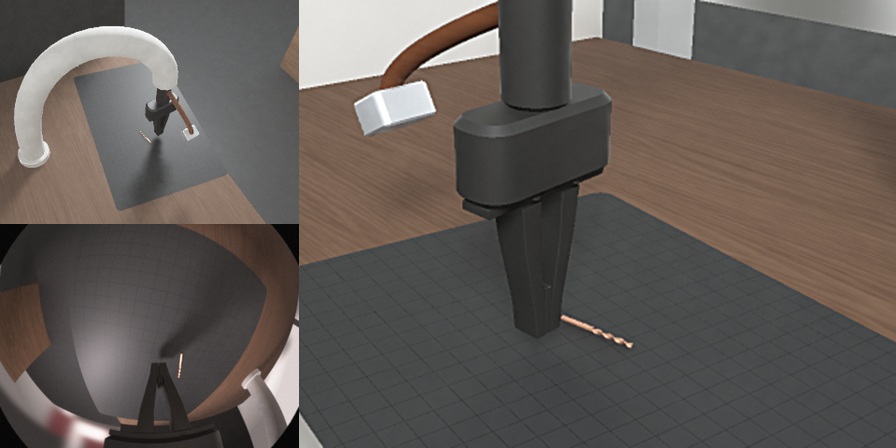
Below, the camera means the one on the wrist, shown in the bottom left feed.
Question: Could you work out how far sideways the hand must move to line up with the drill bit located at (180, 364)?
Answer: right by 39 millimeters

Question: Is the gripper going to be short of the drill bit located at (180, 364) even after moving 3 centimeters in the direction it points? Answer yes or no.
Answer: no

